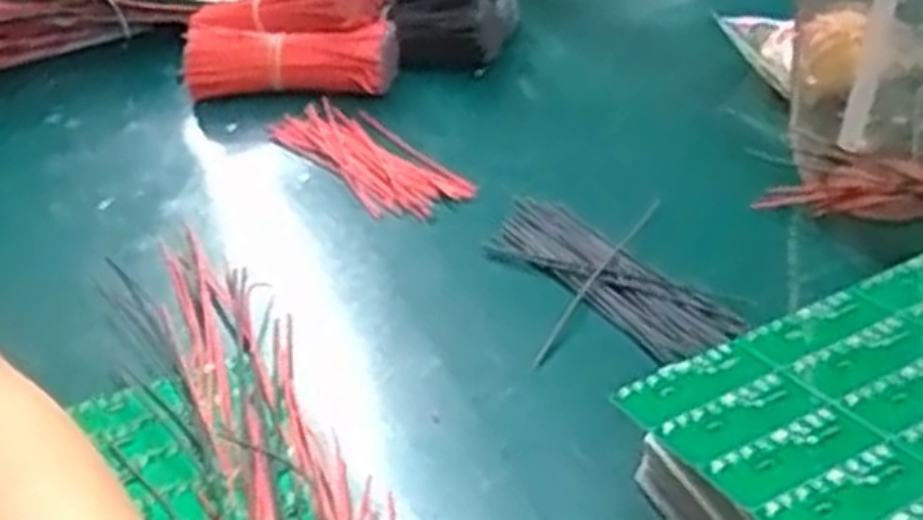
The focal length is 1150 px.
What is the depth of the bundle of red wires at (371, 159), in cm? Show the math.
Opposite edges: (269, 128), (476, 194)
True span ~ 10.9 cm
Apparent span = sqrt((476 - 269)**2 + (194 - 128)**2) = 217 px
Distance from the camera = focal length * true span / apparent span = 1150 * 10.9 / 217 = 57.8 cm
